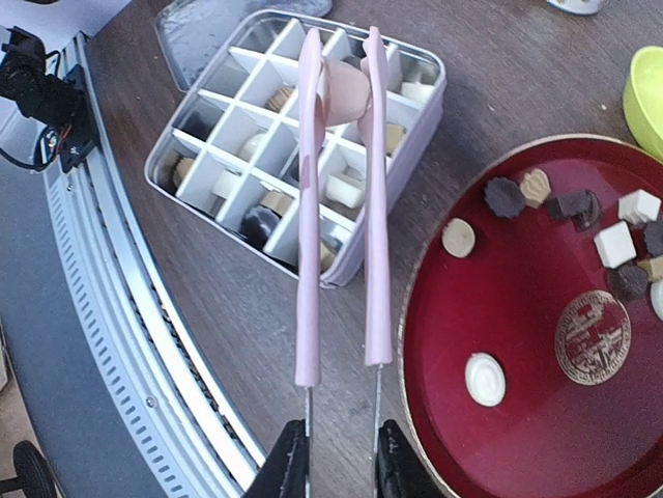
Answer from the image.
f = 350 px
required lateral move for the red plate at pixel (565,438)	right
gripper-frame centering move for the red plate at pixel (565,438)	right: 171 mm, down: 126 mm
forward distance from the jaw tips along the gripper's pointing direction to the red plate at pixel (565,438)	63 mm
